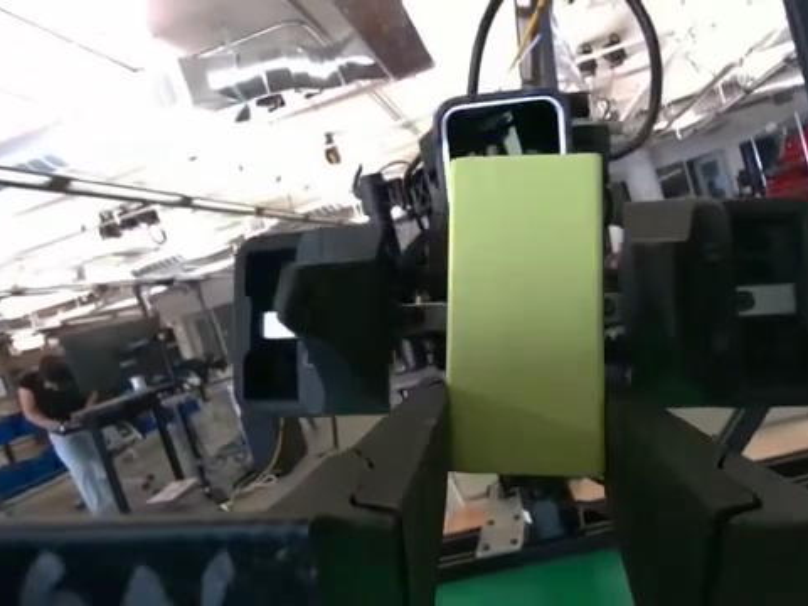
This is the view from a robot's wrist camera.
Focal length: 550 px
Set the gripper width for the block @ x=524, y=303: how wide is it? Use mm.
Roughly 26 millimetres.
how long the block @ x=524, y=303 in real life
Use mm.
Roughly 56 millimetres.
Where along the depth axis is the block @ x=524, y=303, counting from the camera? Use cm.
Roughly 9.5 centimetres.
